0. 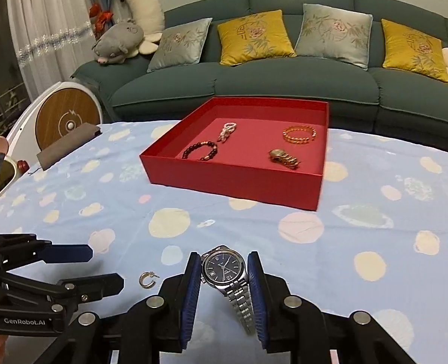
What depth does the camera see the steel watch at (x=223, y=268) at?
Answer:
12.1 centimetres
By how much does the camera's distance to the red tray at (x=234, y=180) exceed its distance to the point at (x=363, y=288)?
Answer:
10.4 centimetres
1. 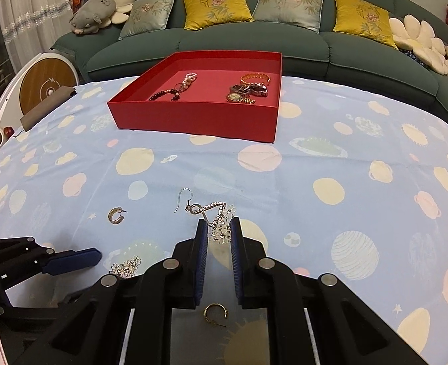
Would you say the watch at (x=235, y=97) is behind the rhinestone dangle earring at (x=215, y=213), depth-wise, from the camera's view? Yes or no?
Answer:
yes
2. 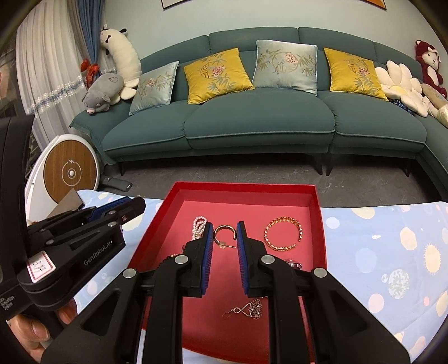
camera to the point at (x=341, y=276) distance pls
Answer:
16.3 centimetres
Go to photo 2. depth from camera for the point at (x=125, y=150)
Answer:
93.5 centimetres
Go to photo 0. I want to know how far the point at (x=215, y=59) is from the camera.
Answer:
131.7 centimetres
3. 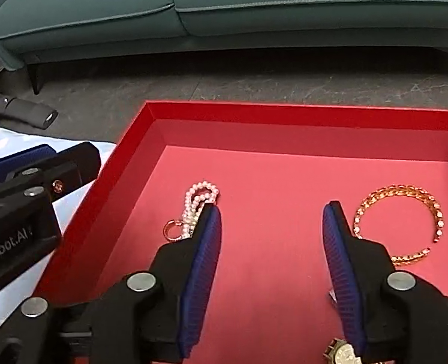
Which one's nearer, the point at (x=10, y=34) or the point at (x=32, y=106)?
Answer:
the point at (x=10, y=34)
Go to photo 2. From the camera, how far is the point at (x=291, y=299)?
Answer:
4.8 centimetres
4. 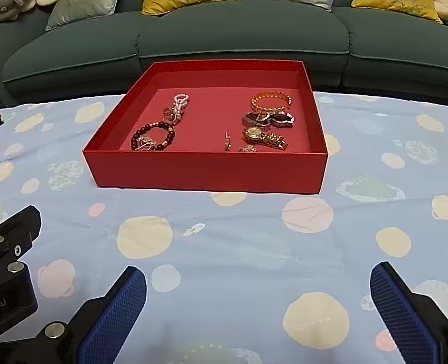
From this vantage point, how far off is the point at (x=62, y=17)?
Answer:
113.8 centimetres
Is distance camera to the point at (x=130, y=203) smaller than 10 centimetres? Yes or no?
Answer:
no
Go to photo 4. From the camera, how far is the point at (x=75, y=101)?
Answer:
48.7 centimetres
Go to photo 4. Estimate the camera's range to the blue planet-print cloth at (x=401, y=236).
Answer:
23.2 centimetres
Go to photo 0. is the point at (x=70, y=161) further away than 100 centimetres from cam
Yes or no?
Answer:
no
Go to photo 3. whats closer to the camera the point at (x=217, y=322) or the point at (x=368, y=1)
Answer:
the point at (x=217, y=322)
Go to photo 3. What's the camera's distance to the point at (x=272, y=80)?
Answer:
96.6 centimetres
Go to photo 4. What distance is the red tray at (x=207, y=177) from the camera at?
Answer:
28.2 centimetres
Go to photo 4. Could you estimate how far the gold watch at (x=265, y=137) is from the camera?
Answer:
33.9 centimetres
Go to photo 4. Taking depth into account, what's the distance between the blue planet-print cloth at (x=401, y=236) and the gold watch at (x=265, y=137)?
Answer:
18.4 centimetres
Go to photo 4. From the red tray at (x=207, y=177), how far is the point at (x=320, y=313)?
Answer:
15.8 centimetres
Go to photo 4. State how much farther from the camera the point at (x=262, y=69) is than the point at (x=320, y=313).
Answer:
24.2 centimetres
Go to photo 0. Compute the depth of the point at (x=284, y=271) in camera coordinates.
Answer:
19.1 centimetres
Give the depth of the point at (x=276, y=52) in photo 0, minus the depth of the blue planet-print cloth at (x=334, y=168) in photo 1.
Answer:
87.8 centimetres
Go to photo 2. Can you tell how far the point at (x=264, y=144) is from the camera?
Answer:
74.9 centimetres
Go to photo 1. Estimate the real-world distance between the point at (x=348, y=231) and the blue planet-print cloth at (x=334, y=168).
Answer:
7.8 centimetres
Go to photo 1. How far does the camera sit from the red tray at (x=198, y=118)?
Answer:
23.5 centimetres
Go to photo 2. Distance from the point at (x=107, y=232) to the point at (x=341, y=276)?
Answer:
25.9 centimetres
